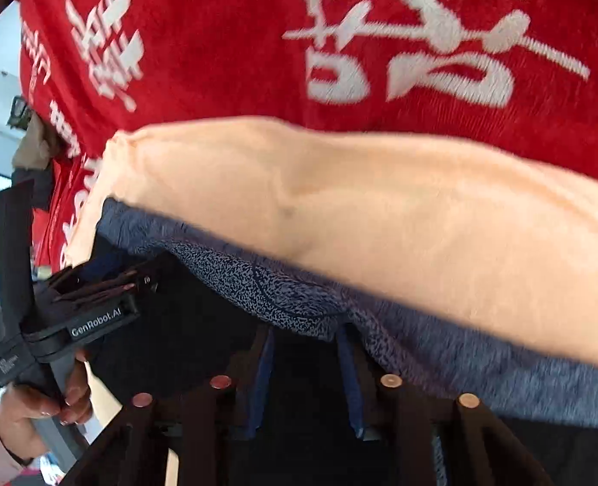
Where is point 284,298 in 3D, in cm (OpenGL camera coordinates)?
(-0.7, -2.8, -13.3)

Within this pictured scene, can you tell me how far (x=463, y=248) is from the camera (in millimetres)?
110

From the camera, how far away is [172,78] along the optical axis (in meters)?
0.180

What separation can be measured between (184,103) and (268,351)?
0.224 m

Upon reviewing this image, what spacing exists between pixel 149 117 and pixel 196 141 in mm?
88

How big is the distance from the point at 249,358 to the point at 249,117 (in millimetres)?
171

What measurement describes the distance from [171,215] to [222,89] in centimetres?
12.0

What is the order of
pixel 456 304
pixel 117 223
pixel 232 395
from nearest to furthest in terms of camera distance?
pixel 232 395
pixel 456 304
pixel 117 223

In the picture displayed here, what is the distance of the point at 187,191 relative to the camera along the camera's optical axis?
0.225m

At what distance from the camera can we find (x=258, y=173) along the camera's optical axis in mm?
191

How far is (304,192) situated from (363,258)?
0.179ft

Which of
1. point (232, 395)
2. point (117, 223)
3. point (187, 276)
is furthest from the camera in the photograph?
point (117, 223)

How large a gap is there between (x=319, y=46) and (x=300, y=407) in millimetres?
179

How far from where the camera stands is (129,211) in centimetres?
23.2

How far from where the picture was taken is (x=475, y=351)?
0.310 ft

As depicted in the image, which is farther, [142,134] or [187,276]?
[142,134]

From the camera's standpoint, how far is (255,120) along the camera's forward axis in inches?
7.27

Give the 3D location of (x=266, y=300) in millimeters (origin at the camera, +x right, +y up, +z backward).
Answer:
(-17, -31, -140)

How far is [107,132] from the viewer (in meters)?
0.323

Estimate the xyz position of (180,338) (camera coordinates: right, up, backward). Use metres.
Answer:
(-0.085, -0.066, -0.165)

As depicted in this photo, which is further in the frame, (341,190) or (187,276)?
(187,276)

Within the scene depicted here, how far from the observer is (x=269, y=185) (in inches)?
7.24

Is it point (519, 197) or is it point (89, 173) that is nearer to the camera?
point (519, 197)
